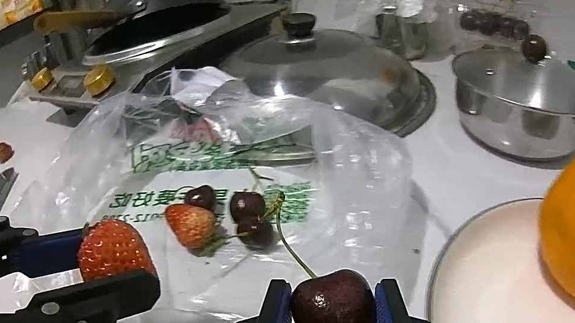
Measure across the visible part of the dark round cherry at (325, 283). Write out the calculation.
Actual span ≈ 2.2 cm
Edge pixels: (295, 289), (363, 277)
Span in pixels = √((363 - 295)² + (289 - 277)²) = 69 px
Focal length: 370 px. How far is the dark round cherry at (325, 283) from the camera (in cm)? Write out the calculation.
Depth = focal length × actual span / span in pixels = 370 × 2.2 / 69 = 11.8 cm
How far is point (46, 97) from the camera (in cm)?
43.1
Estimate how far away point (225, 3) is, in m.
0.617
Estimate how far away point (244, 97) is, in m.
0.311
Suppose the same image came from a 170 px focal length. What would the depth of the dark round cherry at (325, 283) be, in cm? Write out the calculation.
Depth = focal length × actual span / span in pixels = 170 × 2.2 / 69 = 5.4 cm
